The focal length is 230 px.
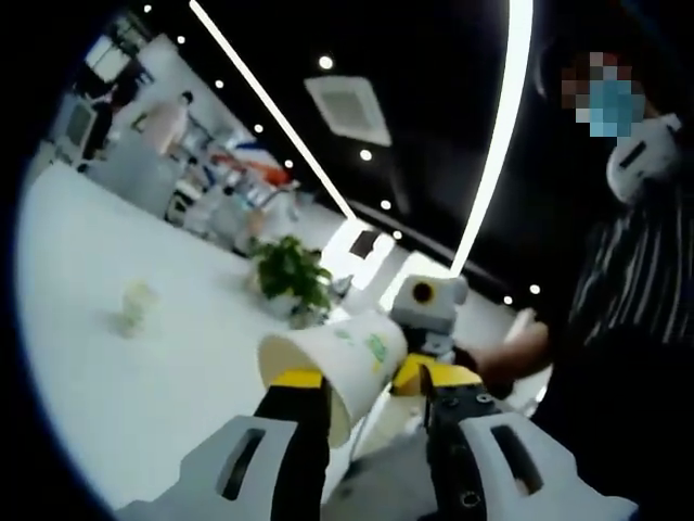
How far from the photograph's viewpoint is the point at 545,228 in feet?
8.179

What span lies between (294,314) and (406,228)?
14.622 feet

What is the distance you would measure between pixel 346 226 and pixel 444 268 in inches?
110.06

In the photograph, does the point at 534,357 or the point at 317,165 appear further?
the point at 317,165

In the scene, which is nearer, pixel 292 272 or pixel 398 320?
pixel 398 320

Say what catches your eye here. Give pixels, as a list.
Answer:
- white paper cup [336, 367]

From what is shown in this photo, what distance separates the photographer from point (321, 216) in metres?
6.399

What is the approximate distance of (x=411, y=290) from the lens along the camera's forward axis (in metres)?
0.261

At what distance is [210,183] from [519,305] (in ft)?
25.276

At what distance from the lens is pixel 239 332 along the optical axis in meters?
0.550

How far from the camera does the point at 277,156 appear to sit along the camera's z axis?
17.000 ft

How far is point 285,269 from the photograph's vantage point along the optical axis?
788 millimetres

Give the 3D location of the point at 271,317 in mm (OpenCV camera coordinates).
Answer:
(-387, 196, 828)

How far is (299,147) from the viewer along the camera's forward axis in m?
3.741

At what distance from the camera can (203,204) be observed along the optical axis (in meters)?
1.917

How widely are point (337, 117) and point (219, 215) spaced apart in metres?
1.741

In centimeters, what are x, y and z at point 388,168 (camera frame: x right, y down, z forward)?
(29.7, -163.0, 359.0)

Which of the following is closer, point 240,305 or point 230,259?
point 240,305
